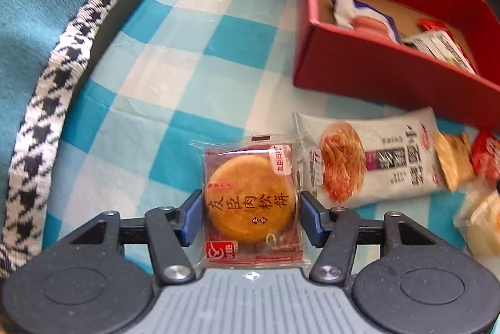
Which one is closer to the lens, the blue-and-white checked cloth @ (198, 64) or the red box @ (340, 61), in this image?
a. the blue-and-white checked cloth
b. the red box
b
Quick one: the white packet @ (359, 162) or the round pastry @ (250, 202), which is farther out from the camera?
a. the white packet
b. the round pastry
a
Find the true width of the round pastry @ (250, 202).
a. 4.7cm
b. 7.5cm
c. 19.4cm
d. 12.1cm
a
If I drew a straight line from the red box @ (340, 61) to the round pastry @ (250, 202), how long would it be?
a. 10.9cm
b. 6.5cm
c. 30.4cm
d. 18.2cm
a
